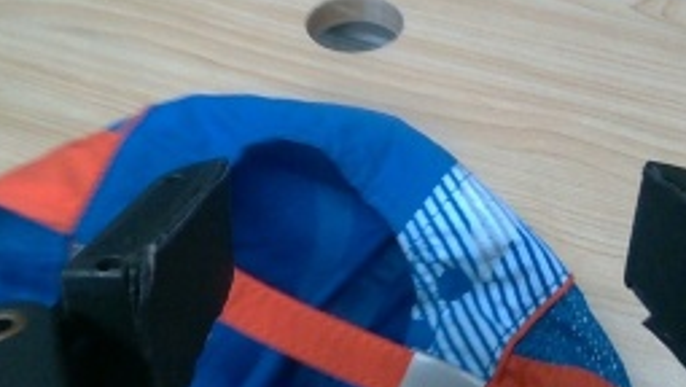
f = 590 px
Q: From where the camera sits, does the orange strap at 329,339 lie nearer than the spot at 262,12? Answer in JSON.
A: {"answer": true}
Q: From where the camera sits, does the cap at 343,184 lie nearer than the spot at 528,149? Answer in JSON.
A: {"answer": true}
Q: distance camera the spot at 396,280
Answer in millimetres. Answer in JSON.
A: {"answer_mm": 182}
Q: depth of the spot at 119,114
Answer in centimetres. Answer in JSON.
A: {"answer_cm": 26.6}
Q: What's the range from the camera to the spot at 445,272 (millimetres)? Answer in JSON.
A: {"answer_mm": 165}
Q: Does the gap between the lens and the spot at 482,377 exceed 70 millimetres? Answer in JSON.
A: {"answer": true}
